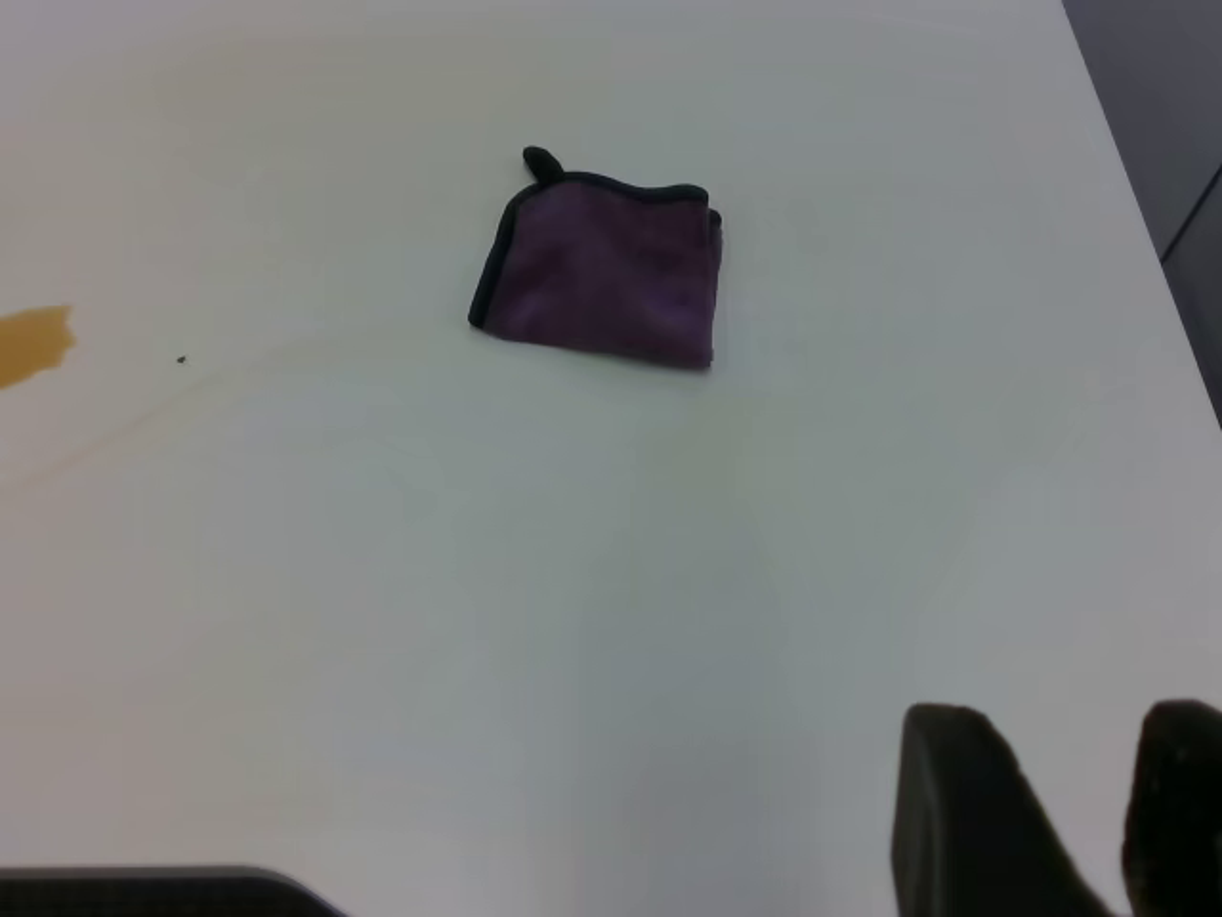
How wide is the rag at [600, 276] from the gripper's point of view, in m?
~0.119 m
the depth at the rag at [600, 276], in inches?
~23.3 in
